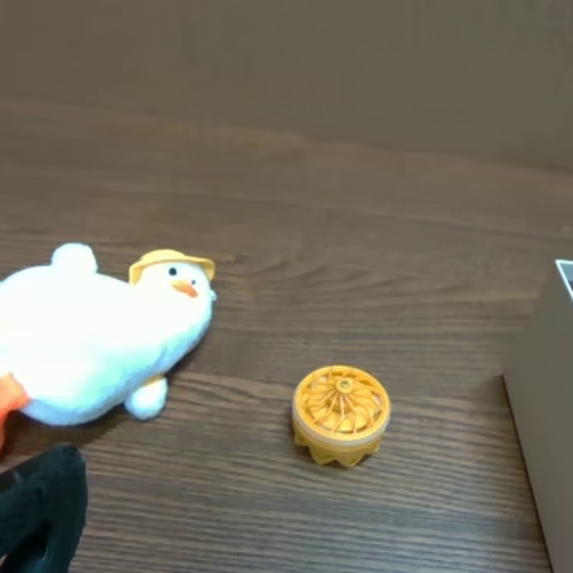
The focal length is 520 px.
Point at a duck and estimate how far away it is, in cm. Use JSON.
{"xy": [72, 341], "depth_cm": 23.5}
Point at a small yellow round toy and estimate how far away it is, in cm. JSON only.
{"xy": [341, 398], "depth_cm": 27.5}
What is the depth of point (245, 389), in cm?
30.2
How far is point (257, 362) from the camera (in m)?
0.319
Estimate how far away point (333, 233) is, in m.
0.442
